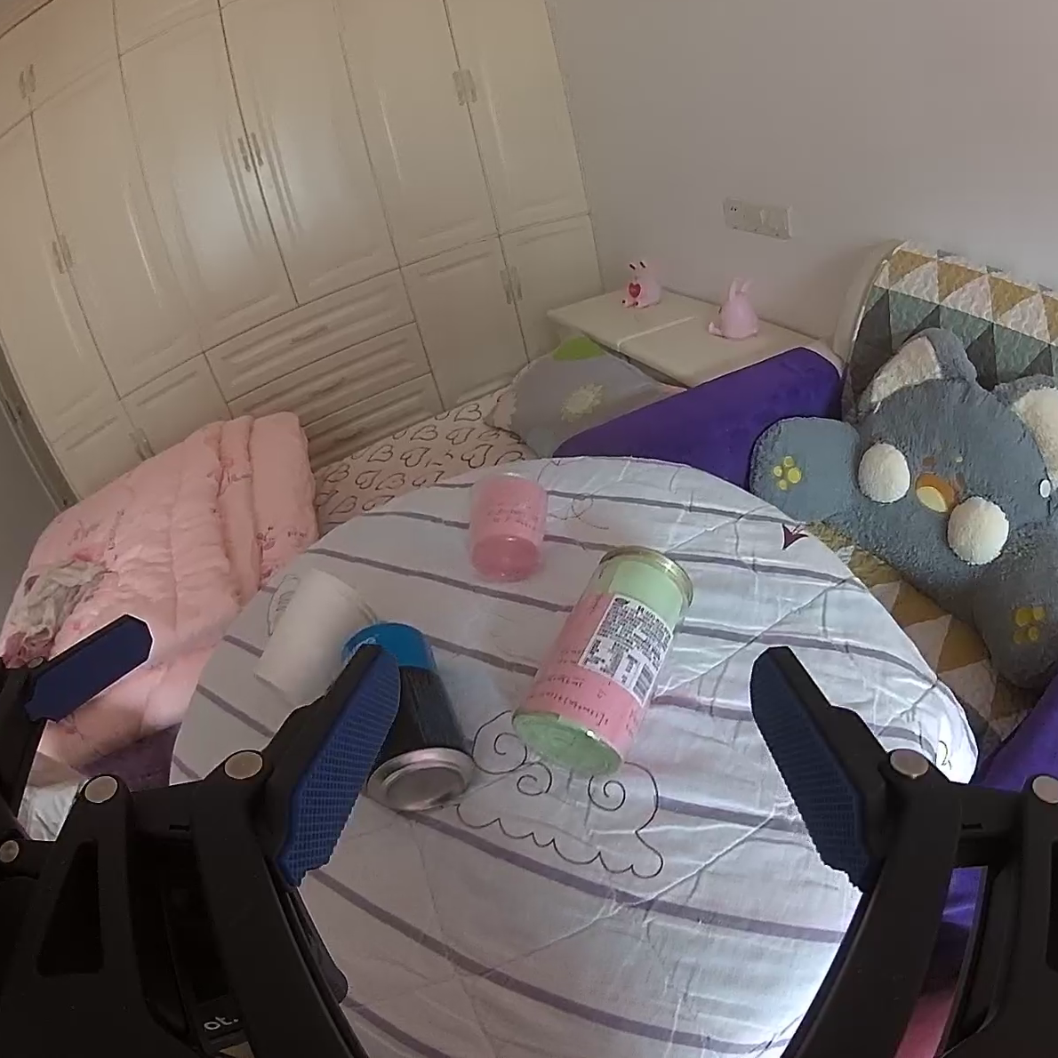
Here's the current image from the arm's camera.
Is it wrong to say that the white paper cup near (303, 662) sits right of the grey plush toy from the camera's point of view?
Yes.
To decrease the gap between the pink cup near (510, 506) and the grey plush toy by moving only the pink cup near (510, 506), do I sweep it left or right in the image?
Right.
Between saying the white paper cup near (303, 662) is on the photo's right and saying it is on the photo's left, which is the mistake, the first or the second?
The first.
